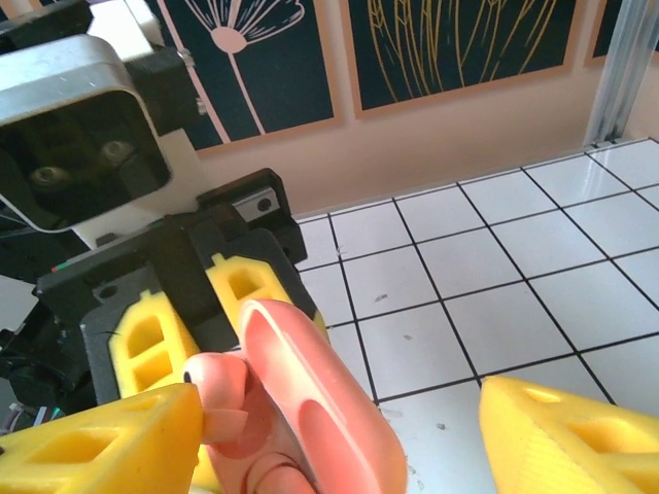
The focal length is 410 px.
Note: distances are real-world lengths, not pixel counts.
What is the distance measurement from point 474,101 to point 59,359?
0.618 meters

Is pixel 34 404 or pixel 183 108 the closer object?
pixel 183 108

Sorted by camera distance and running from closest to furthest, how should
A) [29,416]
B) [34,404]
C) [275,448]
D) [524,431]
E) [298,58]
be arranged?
[524,431] → [275,448] → [34,404] → [29,416] → [298,58]

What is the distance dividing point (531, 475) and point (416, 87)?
599 millimetres

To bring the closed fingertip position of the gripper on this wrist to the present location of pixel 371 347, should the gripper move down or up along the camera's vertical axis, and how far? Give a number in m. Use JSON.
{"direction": "down", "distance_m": 0.069}

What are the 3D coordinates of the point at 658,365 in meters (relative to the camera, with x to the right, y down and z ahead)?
(0.301, 0.105, 0.369)

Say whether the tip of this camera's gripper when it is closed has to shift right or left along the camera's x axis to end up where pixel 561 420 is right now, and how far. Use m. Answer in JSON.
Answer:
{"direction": "right", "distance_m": 0.037}

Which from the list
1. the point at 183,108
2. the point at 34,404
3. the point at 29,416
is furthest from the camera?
the point at 29,416

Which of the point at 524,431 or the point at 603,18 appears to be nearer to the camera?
the point at 524,431

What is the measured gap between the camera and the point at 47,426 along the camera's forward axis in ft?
0.231

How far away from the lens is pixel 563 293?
441mm

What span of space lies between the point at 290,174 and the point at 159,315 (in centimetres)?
54.7

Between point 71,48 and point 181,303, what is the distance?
9.0 centimetres

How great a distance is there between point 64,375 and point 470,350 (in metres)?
0.374

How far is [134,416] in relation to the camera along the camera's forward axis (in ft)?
0.241

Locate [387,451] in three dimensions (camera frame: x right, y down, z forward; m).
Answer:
(0.011, 0.037, 0.076)

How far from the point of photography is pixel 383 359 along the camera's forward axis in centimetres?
42.4

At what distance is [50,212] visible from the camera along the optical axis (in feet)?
0.369

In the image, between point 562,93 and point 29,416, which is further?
point 562,93

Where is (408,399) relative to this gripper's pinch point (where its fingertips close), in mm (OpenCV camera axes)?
(74, 108, 295)

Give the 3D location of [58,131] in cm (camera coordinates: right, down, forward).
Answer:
(-6.4, -2.8, 9.5)

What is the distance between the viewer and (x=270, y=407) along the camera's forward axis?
100 mm

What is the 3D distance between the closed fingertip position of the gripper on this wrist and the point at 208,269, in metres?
0.064

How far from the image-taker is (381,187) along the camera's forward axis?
692mm

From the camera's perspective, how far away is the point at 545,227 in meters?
0.517

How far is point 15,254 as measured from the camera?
0.710ft

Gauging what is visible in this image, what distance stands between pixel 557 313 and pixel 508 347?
7.0cm
